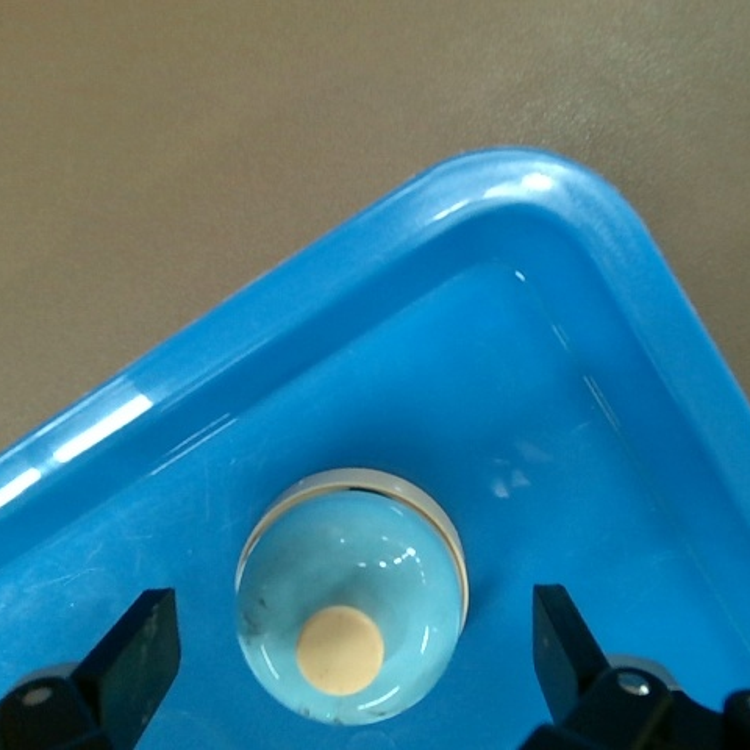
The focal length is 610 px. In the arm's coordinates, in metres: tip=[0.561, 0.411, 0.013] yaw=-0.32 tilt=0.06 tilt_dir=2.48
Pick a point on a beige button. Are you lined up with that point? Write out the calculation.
Beige button: at (339, 644)
Where the gripper would land: (354, 597)
Offset right in the picture ≈ 0.000 m
Offset up in the picture ≈ 0.002 m
Picture right, in the arm's axes = (cos(yaw), sin(yaw)) = (cos(-0.32), sin(-0.32)) = (0.949, -0.315)
Picture up, in the arm's axes = (-sin(yaw), cos(yaw)) = (0.315, 0.949)
Move = offset right · picture right + offset up · picture up = 0.000 · (0.949, -0.315) + 0.002 · (0.315, 0.949) = (0.001, 0.002) m
Target = tip + move = (0.561, 0.411) + (0.001, 0.002) = (0.562, 0.413) m
Distance to move = √(0.001² + 0.002²) = 0.002 m
Lined up (within 0.02 m)? 0.002 < 0.02, so yes
